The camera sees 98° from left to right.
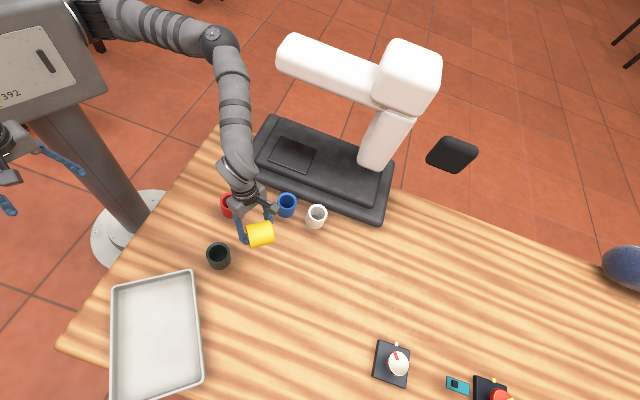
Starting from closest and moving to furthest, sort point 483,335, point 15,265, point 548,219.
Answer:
point 483,335 → point 15,265 → point 548,219

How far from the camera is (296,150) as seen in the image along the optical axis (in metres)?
1.111

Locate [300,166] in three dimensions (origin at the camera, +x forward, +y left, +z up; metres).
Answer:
(1.076, 0.075, 0.128)

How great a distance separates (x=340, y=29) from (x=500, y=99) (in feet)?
6.598

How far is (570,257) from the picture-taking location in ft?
4.162

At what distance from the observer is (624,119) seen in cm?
361.1

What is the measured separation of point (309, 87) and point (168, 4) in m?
1.687

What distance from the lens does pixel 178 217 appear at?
0.985m

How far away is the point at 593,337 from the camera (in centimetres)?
109.4

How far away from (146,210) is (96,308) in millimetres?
768

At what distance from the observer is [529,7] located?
4854 millimetres

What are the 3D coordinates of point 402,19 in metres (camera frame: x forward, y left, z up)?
(3.683, -1.081, 2.365)

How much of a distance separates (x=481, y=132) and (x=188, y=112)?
9.020ft

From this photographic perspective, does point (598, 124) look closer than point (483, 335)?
No

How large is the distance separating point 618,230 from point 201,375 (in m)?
3.548

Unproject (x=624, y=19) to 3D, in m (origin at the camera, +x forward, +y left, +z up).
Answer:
(5.623, -6.091, 3.611)

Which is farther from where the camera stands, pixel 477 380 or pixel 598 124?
pixel 598 124

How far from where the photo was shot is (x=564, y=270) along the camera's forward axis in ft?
4.020

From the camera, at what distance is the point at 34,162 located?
1759mm

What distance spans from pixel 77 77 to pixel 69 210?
1.263 metres

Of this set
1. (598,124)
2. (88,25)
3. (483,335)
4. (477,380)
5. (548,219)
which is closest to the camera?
(88,25)

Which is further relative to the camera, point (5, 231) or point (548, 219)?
point (548, 219)

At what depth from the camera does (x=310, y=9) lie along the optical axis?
3.328 m
